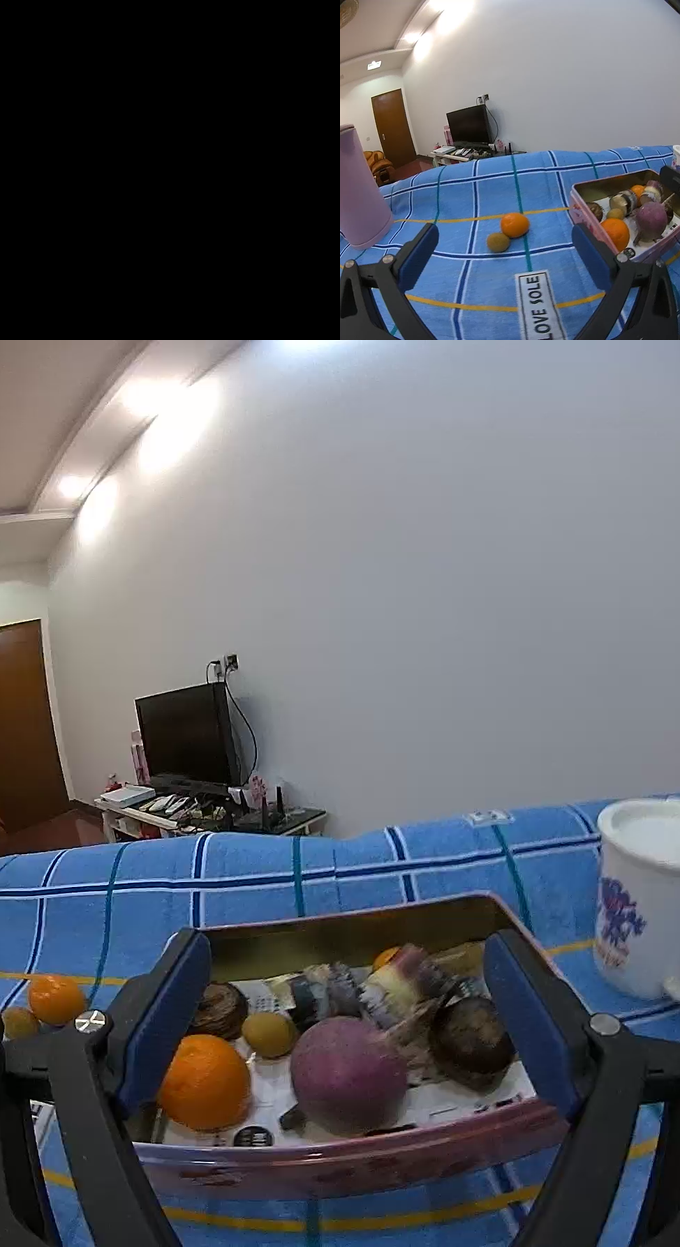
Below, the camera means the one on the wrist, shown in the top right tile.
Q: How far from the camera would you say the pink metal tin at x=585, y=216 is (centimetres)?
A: 18.2 centimetres
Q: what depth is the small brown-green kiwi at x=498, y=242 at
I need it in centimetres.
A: 18.7 centimetres
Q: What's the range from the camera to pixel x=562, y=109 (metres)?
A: 1.215 metres
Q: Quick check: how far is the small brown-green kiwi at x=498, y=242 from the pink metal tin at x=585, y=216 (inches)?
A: 4.5 inches
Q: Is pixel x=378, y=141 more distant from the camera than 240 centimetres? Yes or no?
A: Yes
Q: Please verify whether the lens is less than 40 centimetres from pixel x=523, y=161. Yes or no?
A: Yes
